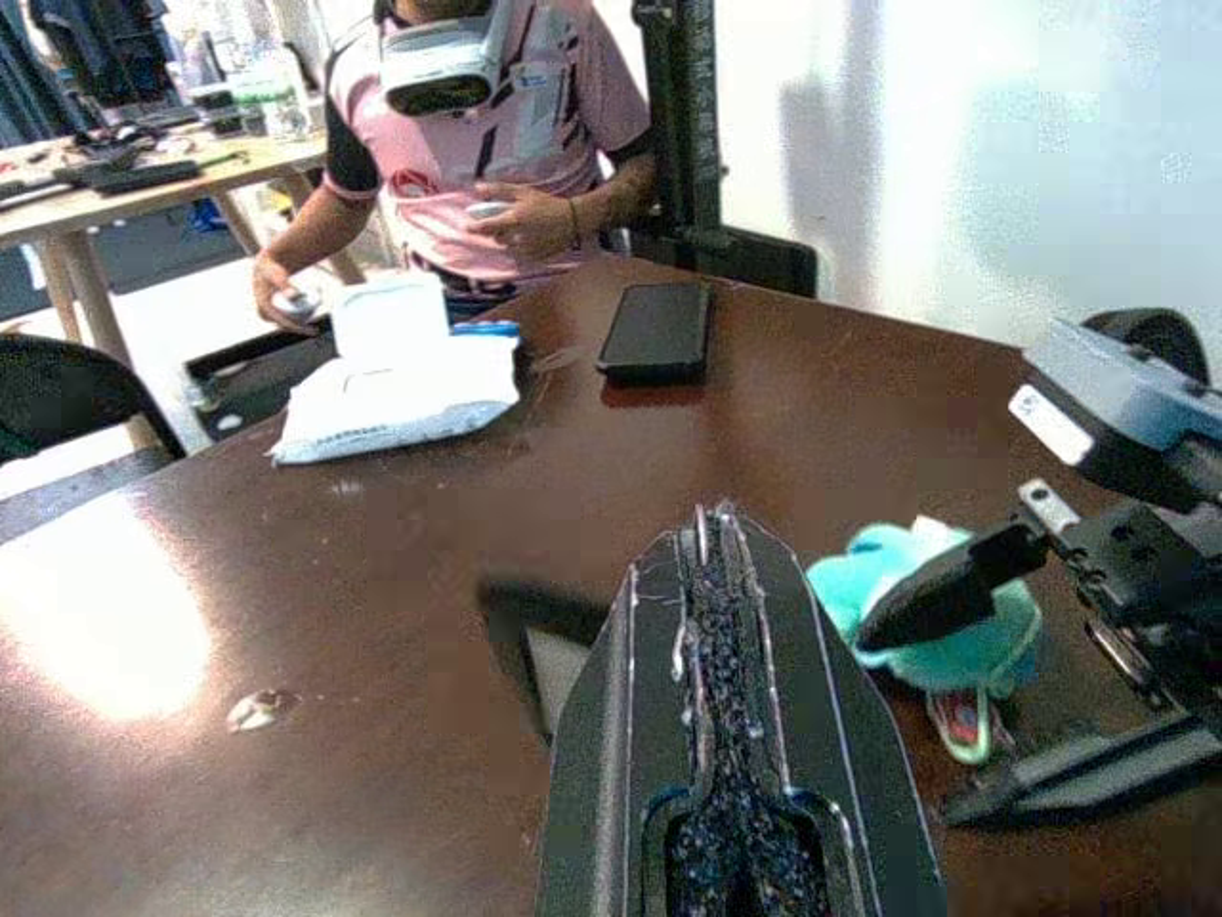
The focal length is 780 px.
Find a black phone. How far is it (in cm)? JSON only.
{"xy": [655, 344], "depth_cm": 56.4}
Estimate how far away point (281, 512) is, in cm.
47.5
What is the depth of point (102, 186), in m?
1.174
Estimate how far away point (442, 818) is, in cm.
29.4
